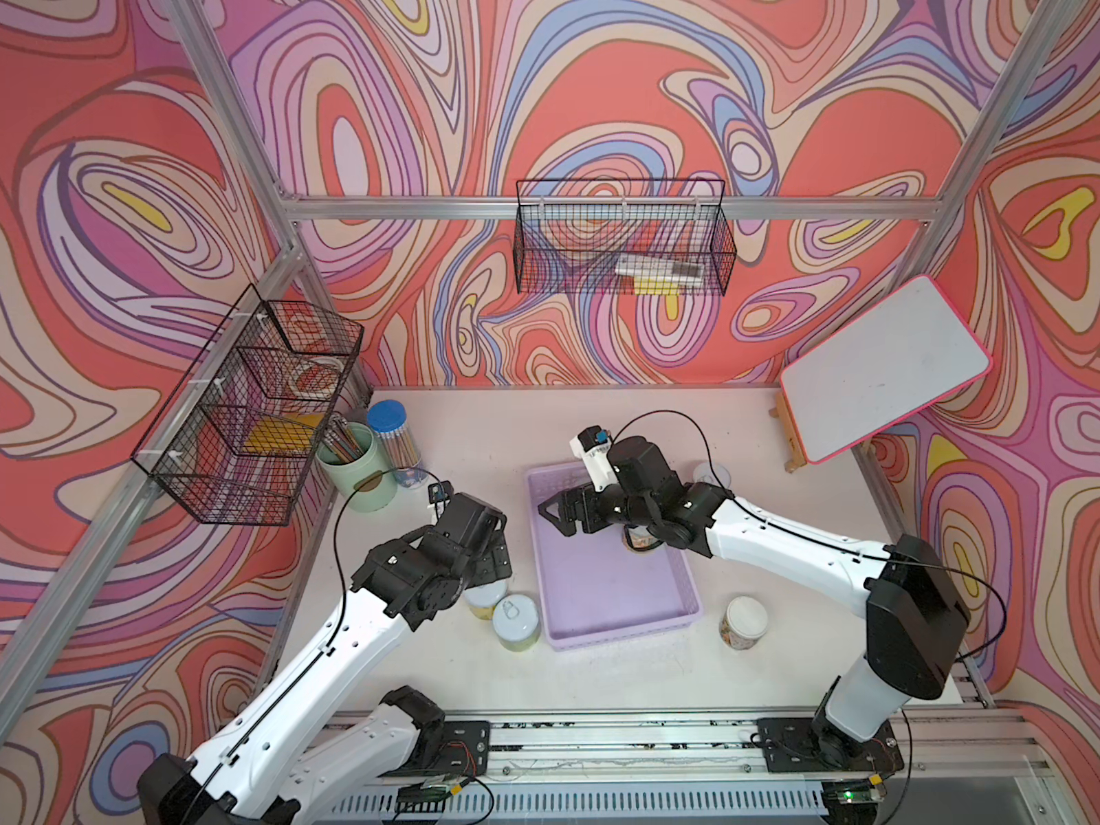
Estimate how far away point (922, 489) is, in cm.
100.3
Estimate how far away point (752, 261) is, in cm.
101.5
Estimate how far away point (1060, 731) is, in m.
0.717
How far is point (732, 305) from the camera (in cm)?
110.3
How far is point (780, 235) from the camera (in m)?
0.981
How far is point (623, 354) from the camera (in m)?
1.207
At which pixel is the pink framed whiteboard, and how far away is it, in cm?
(839, 393), 110.3 cm
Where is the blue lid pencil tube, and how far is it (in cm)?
(387, 417), 90.8 cm
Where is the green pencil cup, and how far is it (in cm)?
(350, 456), 93.9 cm
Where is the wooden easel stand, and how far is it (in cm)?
(799, 458), 103.5 cm
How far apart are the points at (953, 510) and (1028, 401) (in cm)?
24.8
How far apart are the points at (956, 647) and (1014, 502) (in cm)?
45.3
